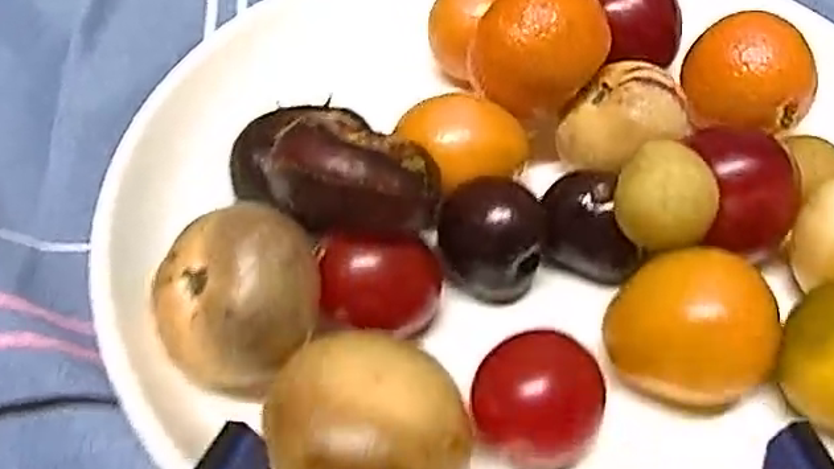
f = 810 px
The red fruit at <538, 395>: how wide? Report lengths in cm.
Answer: ~3.0 centimetres
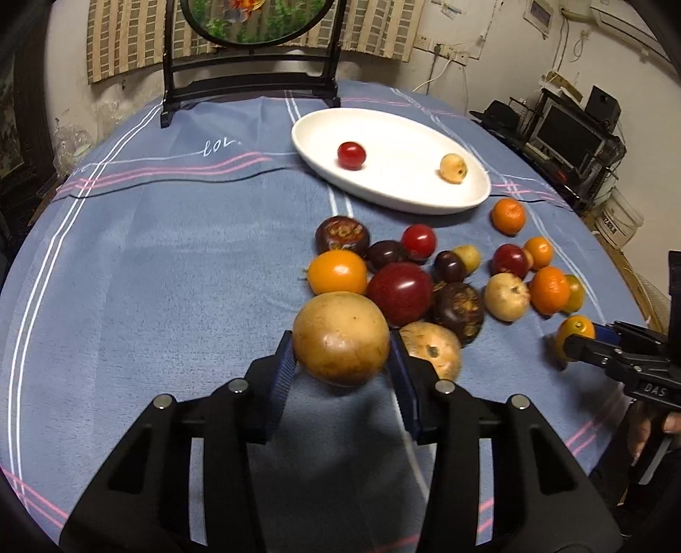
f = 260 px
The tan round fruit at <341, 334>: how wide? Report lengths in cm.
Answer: ~4.2 centimetres
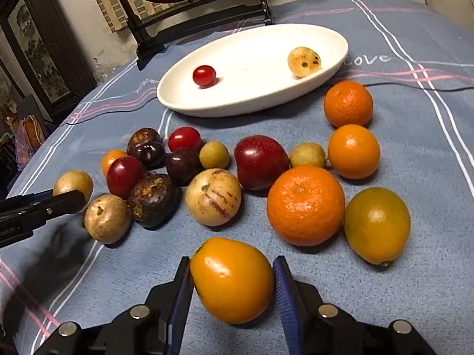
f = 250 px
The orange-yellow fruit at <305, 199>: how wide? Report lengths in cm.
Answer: ~4.3 centimetres
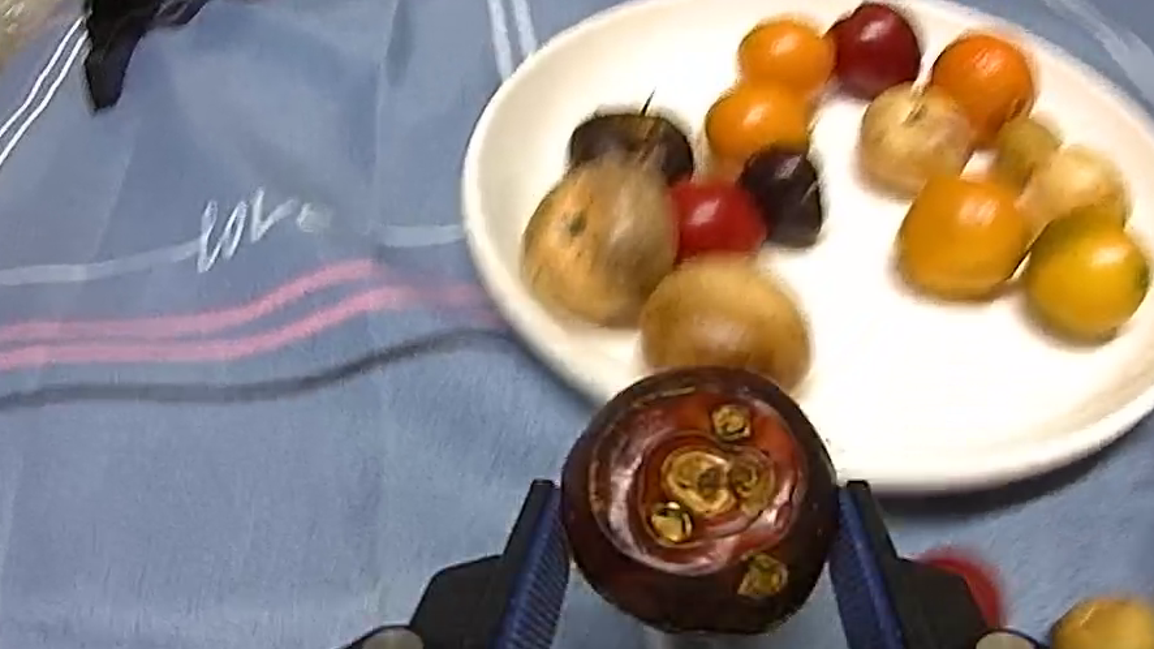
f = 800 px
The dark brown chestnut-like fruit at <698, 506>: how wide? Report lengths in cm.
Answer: ~3.9 centimetres
